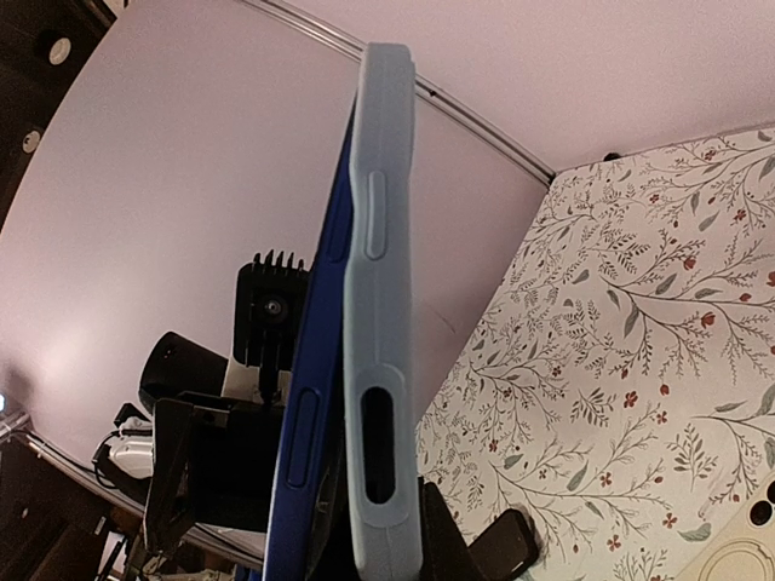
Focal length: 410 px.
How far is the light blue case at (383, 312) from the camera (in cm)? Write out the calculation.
Real span ~ 1.0 cm
Endpoints: (344, 313), (410, 312)
Span in the image = sqrt((410 - 344)**2 + (313 - 312)**2) = 66 px
Depth = focal length * real span / span in the image = 410 * 1.0 / 66 = 6.2 cm
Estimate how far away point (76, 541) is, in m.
2.862
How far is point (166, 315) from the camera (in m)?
0.673
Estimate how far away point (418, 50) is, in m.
0.616
